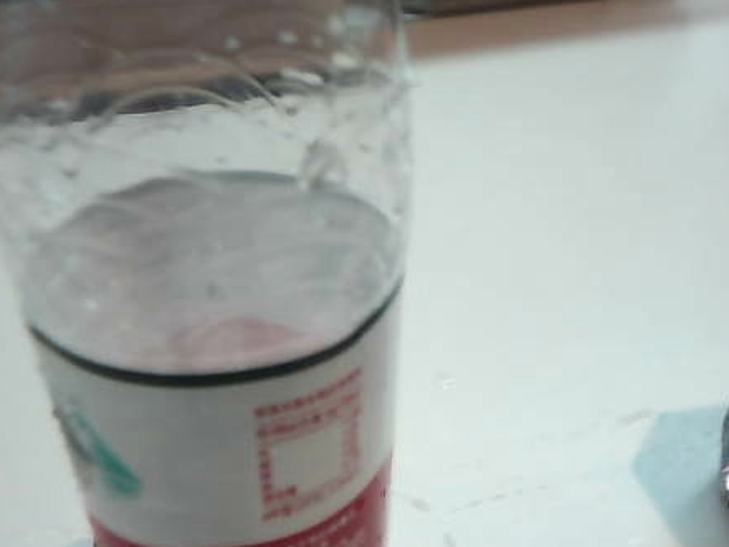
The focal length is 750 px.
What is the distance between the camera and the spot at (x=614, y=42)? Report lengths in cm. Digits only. 69.3
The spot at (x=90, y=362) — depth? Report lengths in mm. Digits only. 108
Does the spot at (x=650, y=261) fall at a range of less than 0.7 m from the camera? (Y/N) Y
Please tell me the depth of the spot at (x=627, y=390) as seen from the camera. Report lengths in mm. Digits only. 294
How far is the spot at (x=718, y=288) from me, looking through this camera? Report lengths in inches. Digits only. 14.0
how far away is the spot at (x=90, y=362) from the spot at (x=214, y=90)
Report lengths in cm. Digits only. 4.8
